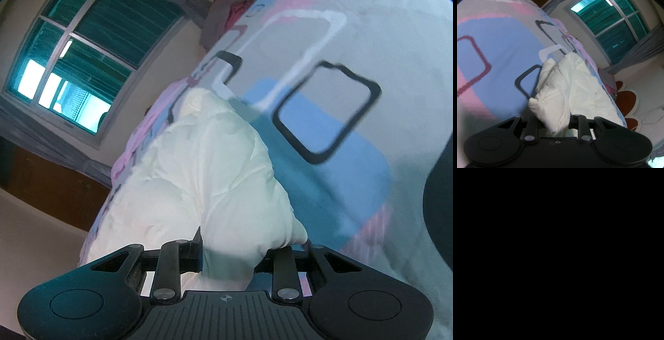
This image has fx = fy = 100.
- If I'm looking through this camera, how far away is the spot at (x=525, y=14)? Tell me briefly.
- 12.0 in or so.
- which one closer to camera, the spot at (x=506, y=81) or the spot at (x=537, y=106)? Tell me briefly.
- The spot at (x=537, y=106) is closest.
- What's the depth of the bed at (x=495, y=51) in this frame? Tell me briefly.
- Maybe 5.8 in.
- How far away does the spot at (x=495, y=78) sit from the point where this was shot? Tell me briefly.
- Looks like 5.1 in.
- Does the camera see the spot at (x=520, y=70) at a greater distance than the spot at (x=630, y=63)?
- no
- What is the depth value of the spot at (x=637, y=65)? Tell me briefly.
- Roughly 63.8 in.
